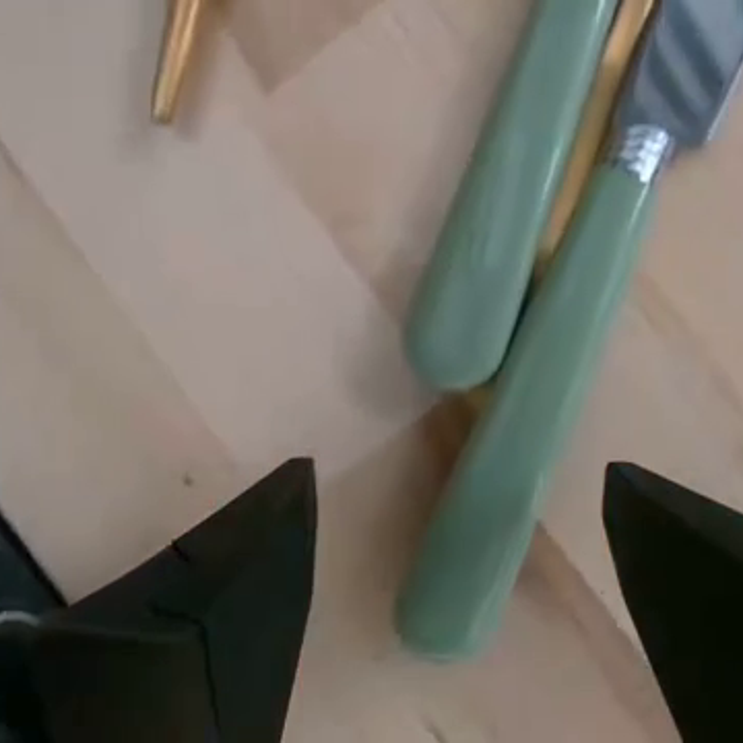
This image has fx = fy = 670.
gripper-frame in-plane end effector move to the green-handled utensil at pixel [583, 269] ... Right 2.1 cm, up 2.9 cm
tool tip to the handle at pixel [477, 271] ... 4.3 cm
the green-handled utensil at pixel [583, 269] distance along gripper axis ... 3.1 cm
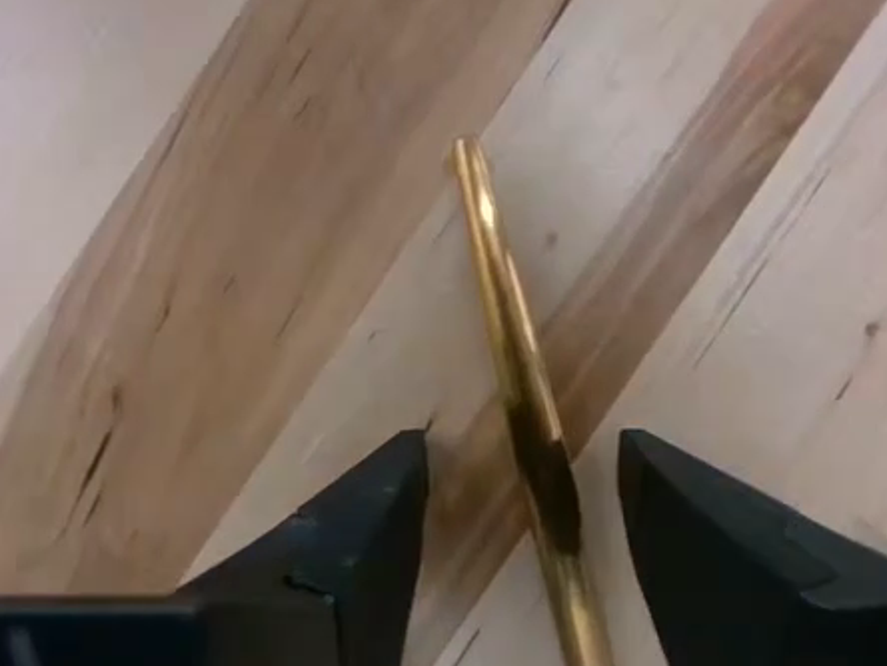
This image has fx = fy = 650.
gripper-frame in-plane end effector move to the thin golden-yellow utensil at pixel [540, 453] ... Right 0.1 cm, up 0.6 cm
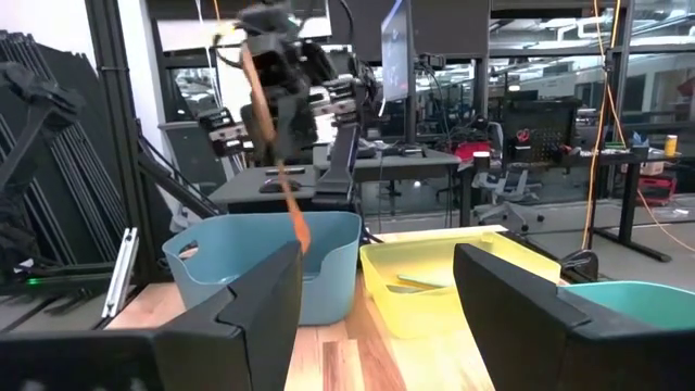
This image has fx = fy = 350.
gripper-frame in-plane end effector move to the yellow bin at pixel [424, 313] ... Right 7.7 cm, down 24.2 cm
